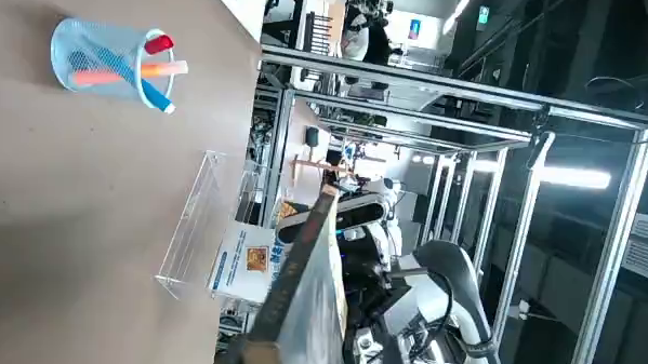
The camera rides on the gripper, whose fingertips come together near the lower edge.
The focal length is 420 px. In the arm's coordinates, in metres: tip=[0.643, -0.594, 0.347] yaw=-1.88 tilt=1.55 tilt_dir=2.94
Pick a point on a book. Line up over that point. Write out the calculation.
Book: pixel (309, 331)
Where the gripper would land: (311, 351)
Error right in the picture ≈ 0.007 m
Error up in the picture ≈ -0.002 m
Picture right, in the arm's axes = (cos(yaw), sin(yaw)) = (cos(-1.88), sin(-1.88)) = (-0.304, -0.953)
Picture up, in the arm's axes = (-sin(yaw), cos(yaw)) = (0.953, -0.304)
Move = error right · picture right + error up · picture up = 0.007 · (-0.304, -0.953) + (-0.002) · (0.953, -0.304) = (-0.004, -0.006) m
Target = tip + move = (0.643, -0.594) + (-0.004, -0.006) = (0.639, -0.600) m
Distance to move = √((-0.004)² + (-0.006)²) = 0.007 m
Already lined up (within 0.02 m)? 0.007 < 0.02, so yes
